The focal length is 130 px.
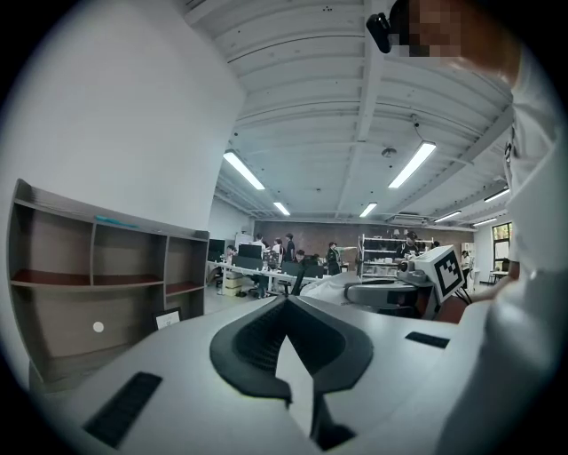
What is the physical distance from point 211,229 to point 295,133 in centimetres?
351.9

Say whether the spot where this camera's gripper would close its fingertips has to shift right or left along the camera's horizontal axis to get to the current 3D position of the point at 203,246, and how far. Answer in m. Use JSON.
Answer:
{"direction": "left", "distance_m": 0.486}

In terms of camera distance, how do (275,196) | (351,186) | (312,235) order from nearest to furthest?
(351,186), (275,196), (312,235)

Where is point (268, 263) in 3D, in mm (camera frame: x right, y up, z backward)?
(-334, -778, -2886)

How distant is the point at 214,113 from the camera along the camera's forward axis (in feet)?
2.540

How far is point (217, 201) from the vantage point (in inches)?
161.24

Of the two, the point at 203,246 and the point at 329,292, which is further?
the point at 203,246

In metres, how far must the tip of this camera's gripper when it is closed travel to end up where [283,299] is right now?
0.011

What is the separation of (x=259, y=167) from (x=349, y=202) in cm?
302.4

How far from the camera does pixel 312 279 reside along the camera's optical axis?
7.524 ft

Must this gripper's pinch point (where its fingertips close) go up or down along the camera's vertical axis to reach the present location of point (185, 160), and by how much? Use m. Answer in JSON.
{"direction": "up", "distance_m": 0.461}

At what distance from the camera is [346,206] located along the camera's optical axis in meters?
4.304

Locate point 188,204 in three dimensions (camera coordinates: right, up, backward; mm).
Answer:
(-581, 144, -713)

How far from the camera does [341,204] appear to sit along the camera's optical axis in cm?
385.8

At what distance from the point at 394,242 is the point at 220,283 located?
594.5cm

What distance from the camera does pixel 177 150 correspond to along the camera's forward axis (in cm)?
57.9

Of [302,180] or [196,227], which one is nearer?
[196,227]

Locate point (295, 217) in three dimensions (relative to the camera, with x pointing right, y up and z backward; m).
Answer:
(0.432, 0.416, -4.977)

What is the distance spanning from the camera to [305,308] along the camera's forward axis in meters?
0.083

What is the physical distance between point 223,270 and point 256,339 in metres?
3.807

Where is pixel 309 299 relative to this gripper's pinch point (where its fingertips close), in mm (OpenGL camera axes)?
(13, -5, 9)

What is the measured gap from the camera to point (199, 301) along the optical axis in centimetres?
68.0

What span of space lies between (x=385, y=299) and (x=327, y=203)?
14.539 feet

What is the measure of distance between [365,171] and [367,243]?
293.7cm

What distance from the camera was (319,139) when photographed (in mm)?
1772

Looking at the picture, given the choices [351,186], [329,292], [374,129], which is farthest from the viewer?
[351,186]

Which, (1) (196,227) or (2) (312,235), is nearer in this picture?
(1) (196,227)
